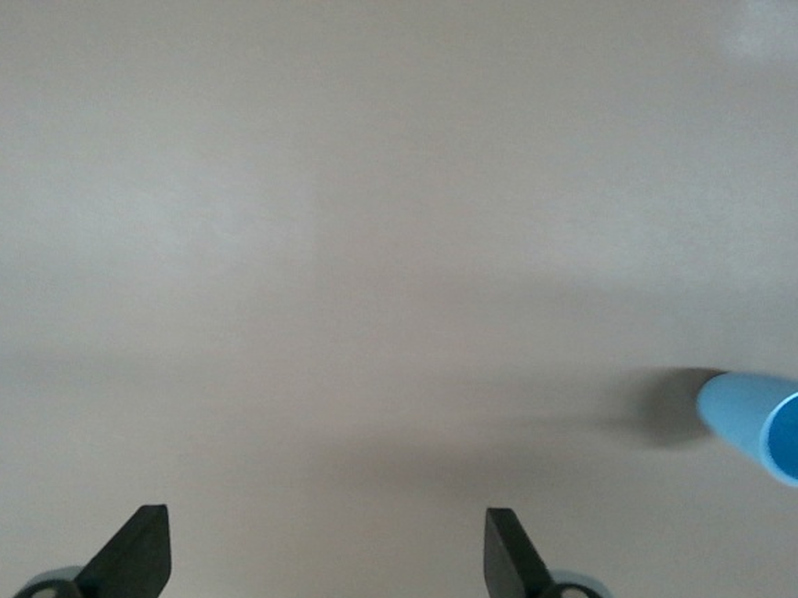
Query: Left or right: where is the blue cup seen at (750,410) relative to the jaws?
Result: Right.
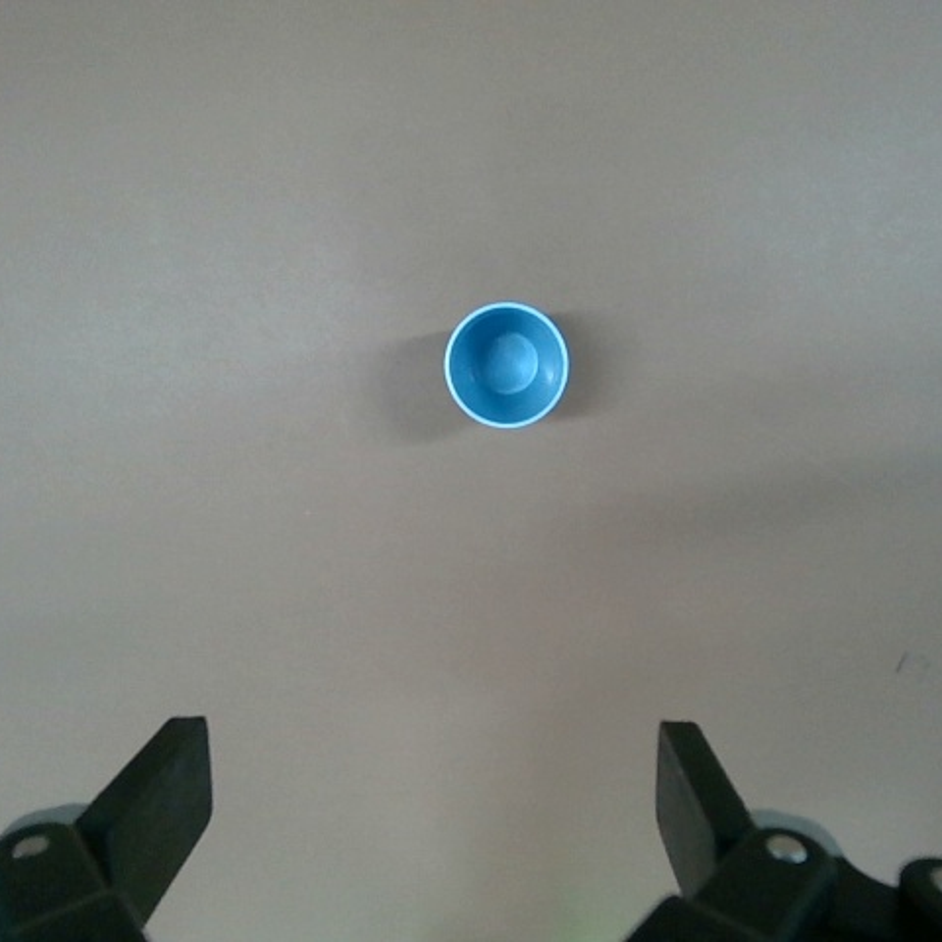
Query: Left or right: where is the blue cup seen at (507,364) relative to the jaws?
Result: Right.
